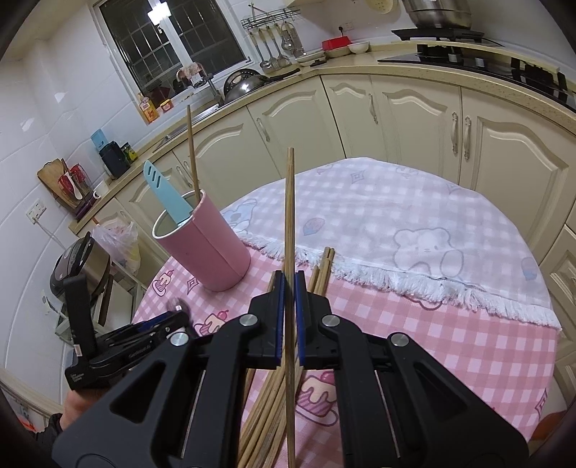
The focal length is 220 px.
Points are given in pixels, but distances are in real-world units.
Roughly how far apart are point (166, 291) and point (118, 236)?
3.136ft

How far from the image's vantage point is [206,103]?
4.441ft

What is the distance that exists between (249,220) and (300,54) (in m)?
1.621

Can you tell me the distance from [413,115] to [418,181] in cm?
54.0

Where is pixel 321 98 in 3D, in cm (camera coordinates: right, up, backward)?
(17.4, 67.9, -108.2)

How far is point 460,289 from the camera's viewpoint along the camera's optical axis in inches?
5.97

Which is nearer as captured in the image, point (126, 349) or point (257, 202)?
point (126, 349)

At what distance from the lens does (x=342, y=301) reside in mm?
204

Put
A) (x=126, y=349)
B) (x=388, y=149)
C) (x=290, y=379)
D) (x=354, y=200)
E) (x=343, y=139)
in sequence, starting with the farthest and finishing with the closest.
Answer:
(x=343, y=139) → (x=388, y=149) → (x=354, y=200) → (x=126, y=349) → (x=290, y=379)

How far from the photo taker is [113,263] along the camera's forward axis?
0.867 m

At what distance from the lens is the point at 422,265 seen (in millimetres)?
190

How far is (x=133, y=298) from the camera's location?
91.0cm

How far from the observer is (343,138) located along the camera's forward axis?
1218 millimetres

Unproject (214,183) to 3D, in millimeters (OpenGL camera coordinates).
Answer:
(-403, 205, -1135)

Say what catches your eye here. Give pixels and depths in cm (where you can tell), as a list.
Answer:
- light blue utensil (166, 194): 25.4 cm
- single chopstick (290, 216)
- white fringed cloth (414, 223): 22.9 cm
- cup (209, 248): 23.2 cm
- plastic bag (119, 241): 94.2 cm
- rice cooker (77, 263)

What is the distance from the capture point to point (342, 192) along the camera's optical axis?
31.6 centimetres

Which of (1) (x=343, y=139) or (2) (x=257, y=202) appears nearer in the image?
(2) (x=257, y=202)

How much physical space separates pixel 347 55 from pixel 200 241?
5.520 ft
